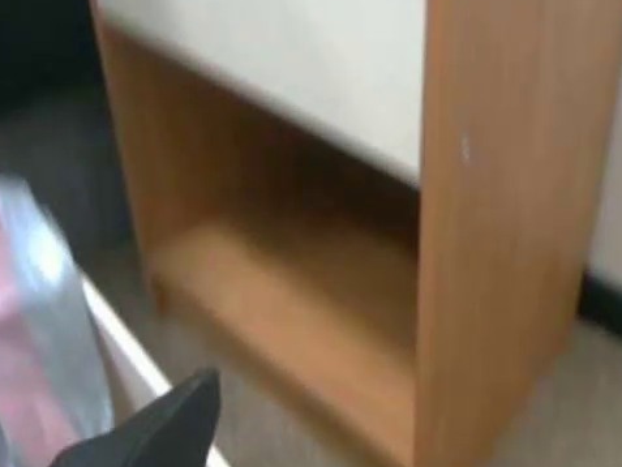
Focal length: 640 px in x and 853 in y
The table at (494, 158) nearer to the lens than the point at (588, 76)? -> Yes.
